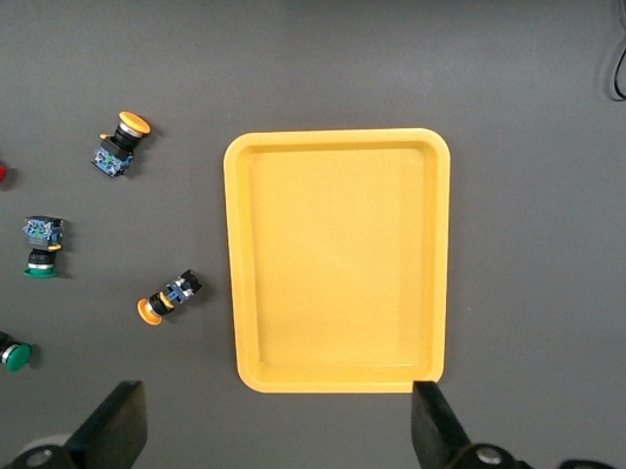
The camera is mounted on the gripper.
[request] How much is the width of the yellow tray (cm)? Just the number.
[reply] 26.8
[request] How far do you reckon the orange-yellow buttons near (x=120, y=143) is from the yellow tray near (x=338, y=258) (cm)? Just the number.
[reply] 30.1
